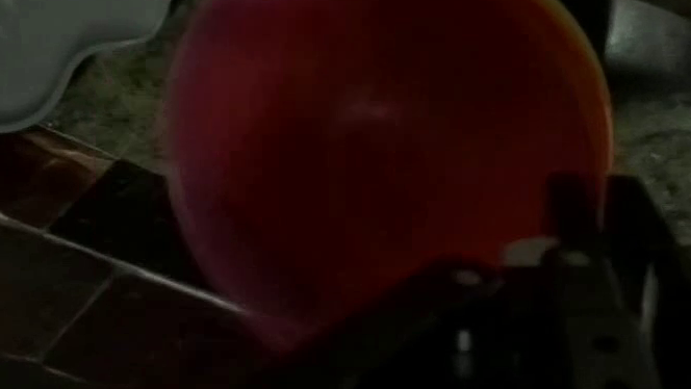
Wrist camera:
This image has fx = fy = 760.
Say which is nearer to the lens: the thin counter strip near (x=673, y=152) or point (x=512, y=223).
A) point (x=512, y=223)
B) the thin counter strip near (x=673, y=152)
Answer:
A
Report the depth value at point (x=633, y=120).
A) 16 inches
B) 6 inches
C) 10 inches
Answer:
C
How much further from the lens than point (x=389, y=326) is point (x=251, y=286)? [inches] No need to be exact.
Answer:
4 inches
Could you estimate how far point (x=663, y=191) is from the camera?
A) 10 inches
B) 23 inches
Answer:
A
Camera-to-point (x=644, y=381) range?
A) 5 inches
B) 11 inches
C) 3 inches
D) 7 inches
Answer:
C
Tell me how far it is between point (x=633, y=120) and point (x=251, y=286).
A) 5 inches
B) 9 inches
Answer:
A
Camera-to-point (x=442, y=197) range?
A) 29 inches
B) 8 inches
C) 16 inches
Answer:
B
